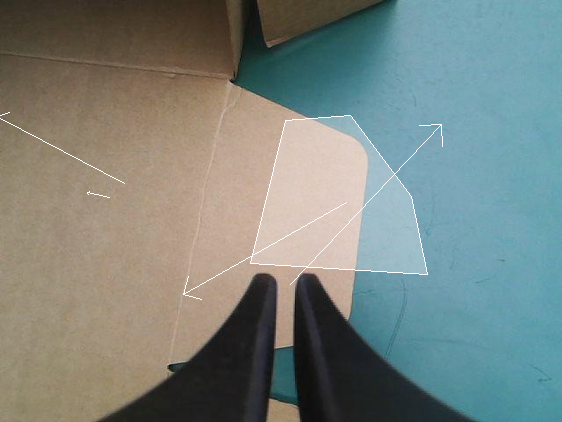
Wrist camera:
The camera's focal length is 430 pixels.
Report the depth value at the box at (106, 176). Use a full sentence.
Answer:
The estimated depth of the box at (106, 176) from the camera is 285 mm.
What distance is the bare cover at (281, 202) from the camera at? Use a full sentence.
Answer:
The depth of the bare cover at (281, 202) is 270 mm.
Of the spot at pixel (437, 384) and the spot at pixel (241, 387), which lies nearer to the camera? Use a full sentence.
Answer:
Of the spot at pixel (437, 384) and the spot at pixel (241, 387), the one in front from the camera's view is the spot at pixel (241, 387).
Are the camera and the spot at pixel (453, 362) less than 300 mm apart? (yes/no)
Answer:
yes
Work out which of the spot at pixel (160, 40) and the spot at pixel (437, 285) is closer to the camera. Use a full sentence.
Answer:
Weighing the spot at pixel (160, 40) against the spot at pixel (437, 285) for camera distance, the nearer is the spot at pixel (437, 285).
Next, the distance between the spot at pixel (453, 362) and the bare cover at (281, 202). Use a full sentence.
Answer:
The direct distance between the spot at pixel (453, 362) and the bare cover at (281, 202) works out to 131 mm.
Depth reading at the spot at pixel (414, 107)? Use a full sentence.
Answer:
The distance between the camera and the spot at pixel (414, 107) comes out to 277 mm.
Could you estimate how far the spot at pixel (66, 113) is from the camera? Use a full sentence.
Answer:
The spot at pixel (66, 113) has a depth from the camera of 298 mm.
